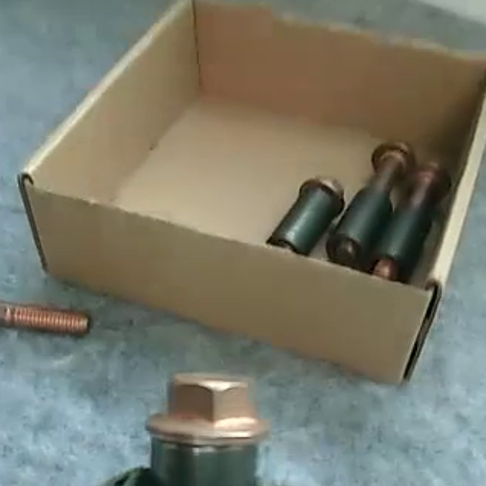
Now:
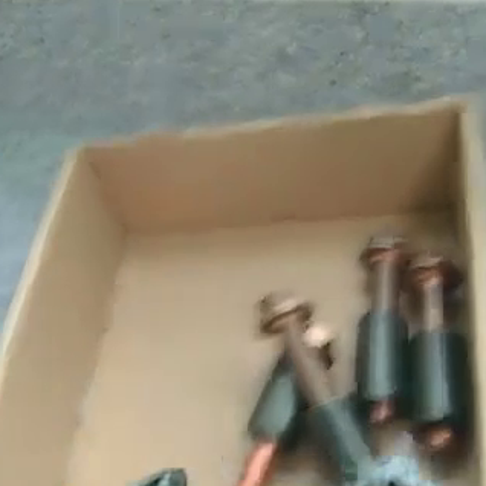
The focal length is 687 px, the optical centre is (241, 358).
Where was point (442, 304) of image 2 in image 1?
[426, 196]
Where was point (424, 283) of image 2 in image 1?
[419, 179]
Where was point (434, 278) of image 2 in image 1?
[428, 178]
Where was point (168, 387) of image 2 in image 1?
[195, 194]
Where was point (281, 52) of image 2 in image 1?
[359, 16]
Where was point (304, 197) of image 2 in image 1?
[349, 101]
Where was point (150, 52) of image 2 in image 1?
out of view
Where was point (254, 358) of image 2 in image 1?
[270, 196]
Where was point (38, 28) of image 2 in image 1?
out of view
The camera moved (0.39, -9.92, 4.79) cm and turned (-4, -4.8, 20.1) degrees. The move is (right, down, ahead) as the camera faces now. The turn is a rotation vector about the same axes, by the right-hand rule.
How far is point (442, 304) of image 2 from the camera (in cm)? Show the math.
Match in image 1: (426, 196)
Lens distortion: small
With the camera's turn undone = (426, 196) rotated by (4, 4.8, -20.1) degrees = (414, 74)
Disparity in y = 74 - 304 = -230 px
Pixels from centre = 74 - 358 = -284 px
Depth = (focal length * move down - pixels from centre * move ahead) / disparity = (687 * (-9.92) - (-284) * 4.79) / (-230) = (-6815.04 - (-1360.36)) / (-230) = -5454.68 / (-230) = 23.7 cm
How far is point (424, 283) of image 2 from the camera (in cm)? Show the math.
Match in image 1: (419, 179)
Lens distortion: small
With the camera's turn undone = (419, 179) rotated by (4, 4.8, -20.1) degrees = (401, 60)
Disparity in y = 60 - 283 = -223 px
Pixels from centre = 60 - 358 = -298 px
Depth = (focal length * move down - pixels from centre * move ahead) / disparity = (687 * (-9.92) - (-298) * 4.79) / (-223) = (-6815.04 - (-1427.42)) / (-223) = -5387.62 / (-223) = 24.2 cm
